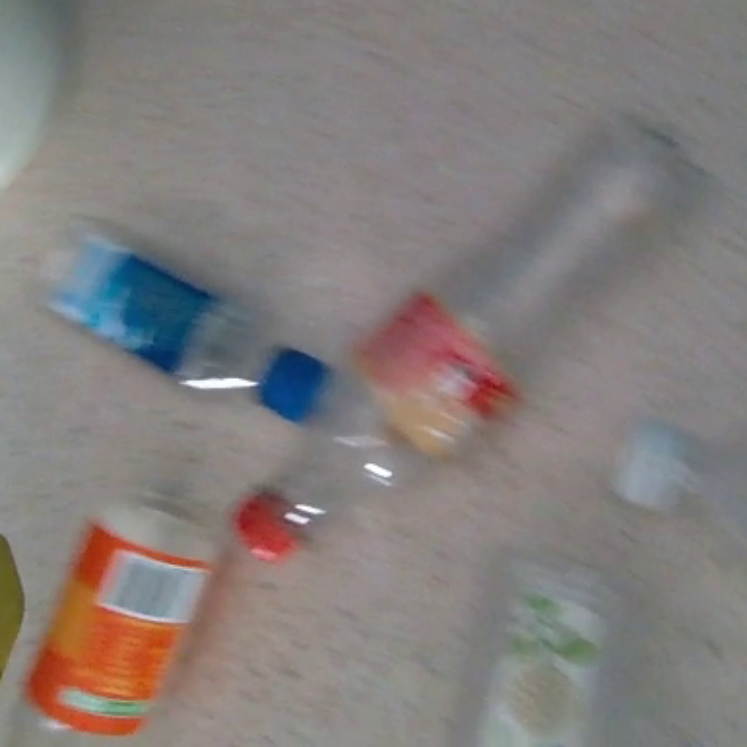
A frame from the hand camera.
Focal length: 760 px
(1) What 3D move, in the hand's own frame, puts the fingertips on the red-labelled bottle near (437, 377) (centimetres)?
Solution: Measured from the fingertips in the gripper's frame, the red-labelled bottle near (437, 377) lies 1.9 centimeters to the right, 8.9 centimeters down and 18.1 centimeters forward.
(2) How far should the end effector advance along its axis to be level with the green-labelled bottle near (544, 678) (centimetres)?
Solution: Counting only the direction the gripper points, the green-labelled bottle near (544, 678) is ahead of the jaw tips by 10.1 centimeters.
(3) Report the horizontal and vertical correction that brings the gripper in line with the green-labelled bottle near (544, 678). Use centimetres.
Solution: Centering the claw on the green-labelled bottle near (544, 678) means moving it 5.3 centimeters to the right and 15.7 centimeters down.
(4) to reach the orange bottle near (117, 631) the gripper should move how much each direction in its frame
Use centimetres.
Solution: To land the fingertips on the orange bottle near (117, 631), translate the gripper 10.8 centimeters to the left, 18.5 centimeters down and 14.2 centimeters forward.
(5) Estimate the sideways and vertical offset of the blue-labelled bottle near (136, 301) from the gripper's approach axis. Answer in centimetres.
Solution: The alignment correction needed for the blue-labelled bottle near (136, 301) in the tool frame is 11.5 centimeters to the left and 8.8 centimeters down.
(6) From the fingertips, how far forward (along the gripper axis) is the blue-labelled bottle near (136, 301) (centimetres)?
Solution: The axial distance from the jaws to the blue-labelled bottle near (136, 301) is 24.3 centimeters.
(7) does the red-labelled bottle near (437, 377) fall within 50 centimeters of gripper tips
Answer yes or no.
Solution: Yes.
